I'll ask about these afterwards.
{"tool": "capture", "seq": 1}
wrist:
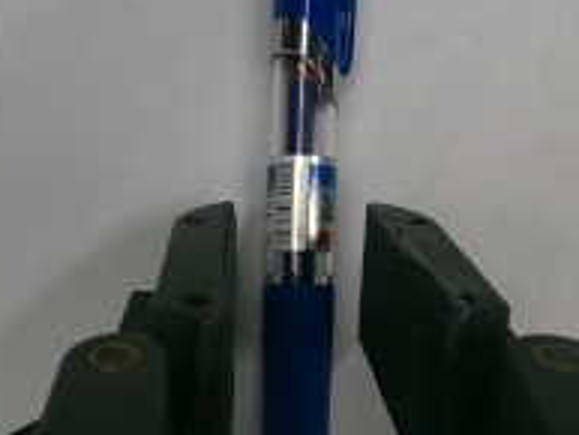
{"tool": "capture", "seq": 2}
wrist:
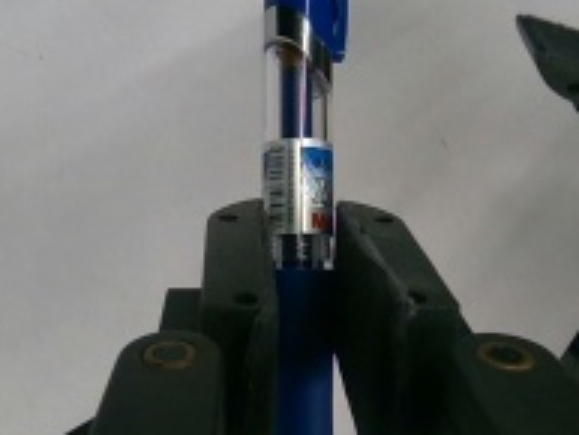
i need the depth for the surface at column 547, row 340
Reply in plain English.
The depth is 31.2 cm.
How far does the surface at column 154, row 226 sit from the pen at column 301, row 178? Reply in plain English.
10.8 cm or so.
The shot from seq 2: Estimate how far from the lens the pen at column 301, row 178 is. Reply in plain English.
It's 9.6 cm away.
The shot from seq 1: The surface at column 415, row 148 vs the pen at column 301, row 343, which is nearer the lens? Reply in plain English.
That's the pen at column 301, row 343.
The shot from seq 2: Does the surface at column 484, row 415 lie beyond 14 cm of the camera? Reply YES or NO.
NO
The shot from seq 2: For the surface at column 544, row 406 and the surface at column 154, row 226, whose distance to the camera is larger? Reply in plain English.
the surface at column 154, row 226
